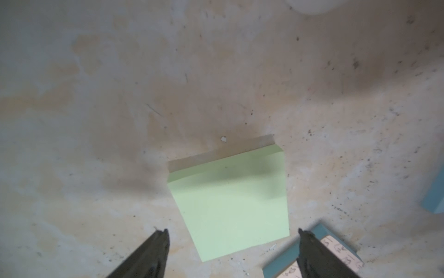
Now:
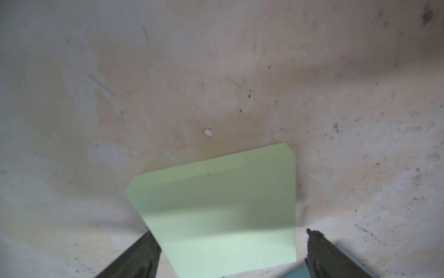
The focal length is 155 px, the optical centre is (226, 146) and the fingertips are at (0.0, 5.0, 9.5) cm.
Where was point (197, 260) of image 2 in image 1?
[214, 237]
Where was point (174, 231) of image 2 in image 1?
[199, 213]
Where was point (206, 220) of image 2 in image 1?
[223, 201]
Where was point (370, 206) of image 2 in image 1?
[340, 189]
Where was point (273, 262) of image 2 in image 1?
[272, 237]
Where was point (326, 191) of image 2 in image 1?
[307, 178]
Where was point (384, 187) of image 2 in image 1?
[348, 174]
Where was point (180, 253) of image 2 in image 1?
[202, 233]
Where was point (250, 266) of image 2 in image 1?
[255, 240]
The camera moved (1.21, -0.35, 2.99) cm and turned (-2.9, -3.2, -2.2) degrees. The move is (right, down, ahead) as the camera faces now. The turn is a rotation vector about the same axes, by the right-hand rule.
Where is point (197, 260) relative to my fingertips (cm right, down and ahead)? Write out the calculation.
Same point in image 1: (214, 237)
Lens distortion: small
Without the rotation = (214, 237) rotated by (2.9, 3.2, 2.2) degrees = (220, 226)
Parallax in y = 226 - 260 = -34 px
Pixels from centre = 226 - 146 = 80 px
Depth = (focal length * move down - pixels from centre * move ahead) / parallax = (155 * (-0.35) - 80 * 2.99) / (-34) = (-54.25 - 239.2) / (-34) = -293.45 / (-34) = 8.6 cm
Right of the camera: about -1.7 cm
Down from the camera: about 5.9 cm
Offset = (right, down, depth) - fingertips = (-1.7, 5.9, 8.6) - (0.0, 5.0, 9.5) = (-1.7, 0.9, -0.9) cm
Between the fingers? yes
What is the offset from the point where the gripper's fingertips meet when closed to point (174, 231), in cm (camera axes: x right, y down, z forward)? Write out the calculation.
Same point in image 1: (199, 213)
Lens distortion: small
Without the rotation = (199, 213) rotated by (2.9, 3.2, 2.2) degrees = (206, 202)
Parallax in x = 206 - 174 = 32 px
Pixels from centre = 206 - 226 = -20 px
Depth = (focal length * move right - pixels from centre * move ahead) / parallax = (155 * 1.21 - (-20) * 2.99) / 32 = (187.55 - (-59.8)) / 32 = 247.35 / 32 = 7.7 cm
Right of the camera: about -2.6 cm
Down from the camera: about 3.9 cm
Offset = (right, down, depth) - fingertips = (-2.6, 3.9, 7.7) - (0.0, 5.0, 9.5) = (-2.6, -1.1, -1.8) cm
Between the fingers? no
